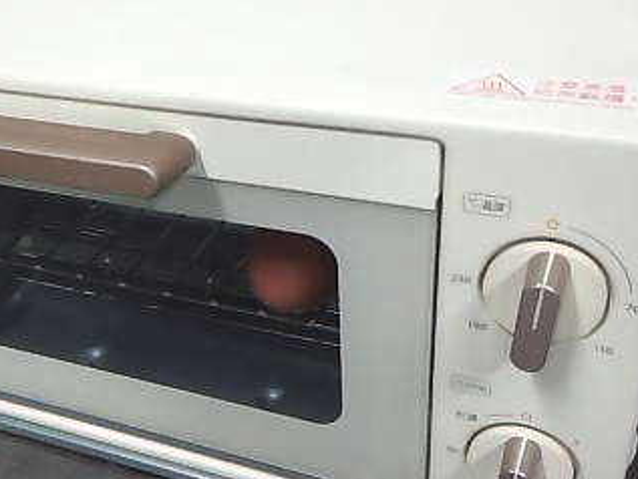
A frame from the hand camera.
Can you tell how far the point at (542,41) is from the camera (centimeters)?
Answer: Close to 30.4 cm.
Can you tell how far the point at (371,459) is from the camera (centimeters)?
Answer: Close to 35.0 cm.
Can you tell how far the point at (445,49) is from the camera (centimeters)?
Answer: Close to 30.3 cm.
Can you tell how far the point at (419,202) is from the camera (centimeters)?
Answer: Close to 27.8 cm.
